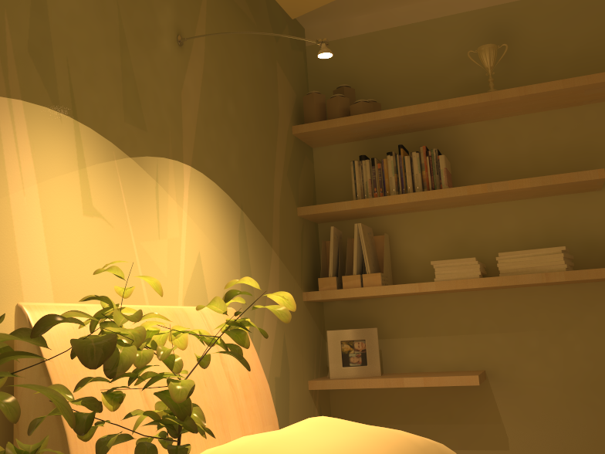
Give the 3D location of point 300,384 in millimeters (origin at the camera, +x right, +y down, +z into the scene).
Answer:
(-9, 693, 3024)

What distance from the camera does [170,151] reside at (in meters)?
2.16

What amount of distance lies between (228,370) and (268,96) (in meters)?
1.41

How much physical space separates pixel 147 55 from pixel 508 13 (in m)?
1.98

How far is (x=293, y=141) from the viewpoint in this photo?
3.29 meters

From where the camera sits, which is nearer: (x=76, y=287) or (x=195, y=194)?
(x=76, y=287)

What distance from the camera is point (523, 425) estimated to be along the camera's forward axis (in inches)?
121

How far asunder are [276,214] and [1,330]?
5.47 ft

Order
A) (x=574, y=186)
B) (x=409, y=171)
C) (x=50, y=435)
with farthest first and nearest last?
(x=409, y=171)
(x=574, y=186)
(x=50, y=435)

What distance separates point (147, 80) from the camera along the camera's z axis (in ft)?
6.79

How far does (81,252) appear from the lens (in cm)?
168

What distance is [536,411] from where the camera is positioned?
306 cm

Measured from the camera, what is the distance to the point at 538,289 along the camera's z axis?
3118 millimetres

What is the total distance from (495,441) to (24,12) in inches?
102

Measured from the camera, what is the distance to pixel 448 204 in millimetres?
3200

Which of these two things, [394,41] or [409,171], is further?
[394,41]

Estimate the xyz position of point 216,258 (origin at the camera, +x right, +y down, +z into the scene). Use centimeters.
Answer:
(-30, 11, 238)

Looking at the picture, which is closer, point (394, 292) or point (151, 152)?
point (151, 152)

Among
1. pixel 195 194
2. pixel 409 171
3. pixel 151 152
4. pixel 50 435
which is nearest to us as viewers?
pixel 50 435

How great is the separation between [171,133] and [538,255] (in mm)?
1641

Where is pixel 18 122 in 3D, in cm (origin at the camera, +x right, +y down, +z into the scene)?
(-64, -24, 152)

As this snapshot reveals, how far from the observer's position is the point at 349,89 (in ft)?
11.2

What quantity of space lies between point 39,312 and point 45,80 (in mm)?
570
